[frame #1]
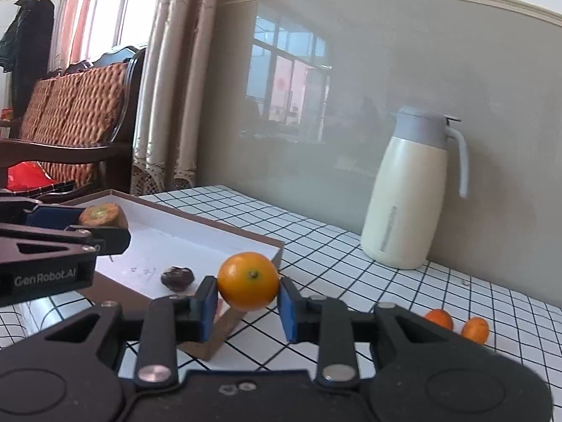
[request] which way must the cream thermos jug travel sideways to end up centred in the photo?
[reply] left
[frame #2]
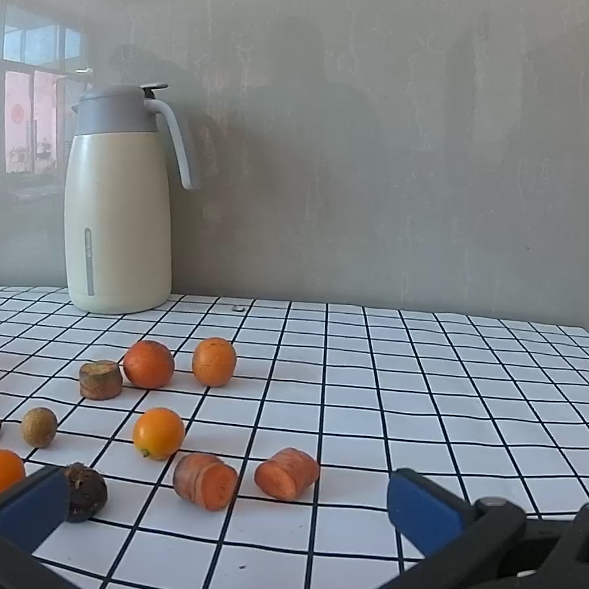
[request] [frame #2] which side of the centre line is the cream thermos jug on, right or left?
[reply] left
